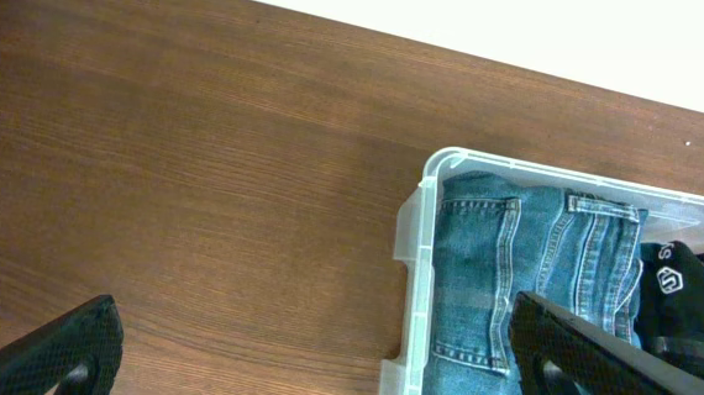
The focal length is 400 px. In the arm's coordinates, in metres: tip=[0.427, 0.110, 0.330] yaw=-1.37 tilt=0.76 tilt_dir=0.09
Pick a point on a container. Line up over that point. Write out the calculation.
Container: pixel (681, 210)
Going straight down, the gripper lands at: (281, 302)
Offset right in the picture ≈ 0.357 m
Offset up in the picture ≈ 0.081 m
Picture right, in the arm's axes = (cos(yaw), sin(yaw)) = (cos(-1.37), sin(-1.37)) = (0.199, -0.980)
Picture up, in the arm's axes = (-sin(yaw), cos(yaw)) = (0.980, 0.199)
Move = offset right × picture right + offset up × picture up = 0.357 × (0.199, -0.980) + 0.081 × (0.980, 0.199) = (0.150, -0.334) m
Target = tip + move = (0.427, 0.110) + (0.150, -0.334) = (0.577, -0.224) m
Length of the move = √(0.150² + (-0.334)²) = 0.366 m
Lined up to begin with (within 0.02 m)? 0.366 ≥ 0.02, so no
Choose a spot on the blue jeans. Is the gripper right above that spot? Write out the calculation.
Blue jeans: pixel (544, 240)
Going straight down, the gripper lands at: (281, 302)
Offset right in the picture ≈ 0.220 m
Offset up in the picture ≈ 0.052 m
Picture right, in the arm's axes = (cos(yaw), sin(yaw)) = (cos(-1.37), sin(-1.37)) = (0.199, -0.980)
Picture up, in the arm's axes = (-sin(yaw), cos(yaw)) = (0.980, 0.199)
Move = offset right × picture right + offset up × picture up = 0.220 × (0.199, -0.980) + 0.052 × (0.980, 0.199) = (0.095, -0.205) m
Target = tip + move = (0.427, 0.110) + (0.095, -0.205) = (0.522, -0.095) m
Length of the move = √(0.095² + (-0.205)²) = 0.226 m
Lined up (within 0.02 m)? 0.226 ≥ 0.02, so no
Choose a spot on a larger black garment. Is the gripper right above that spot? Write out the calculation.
Larger black garment: pixel (676, 314)
Going straight down, the gripper lands at: (281, 302)
Offset right in the picture ≈ 0.342 m
Offset up in the picture ≈ -0.008 m
Picture right, in the arm's axes = (cos(yaw), sin(yaw)) = (cos(-1.37), sin(-1.37)) = (0.199, -0.980)
Picture up, in the arm's axes = (-sin(yaw), cos(yaw)) = (0.980, 0.199)
Move = offset right × picture right + offset up × picture up = 0.342 × (0.199, -0.980) + (-0.008) × (0.980, 0.199) = (0.060, -0.337) m
Target = tip + move = (0.427, 0.110) + (0.060, -0.337) = (0.487, -0.227) m
Length of the move = √(0.060² + (-0.337)²) = 0.342 m
Lined up (within 0.02 m)? 0.342 ≥ 0.02, so no
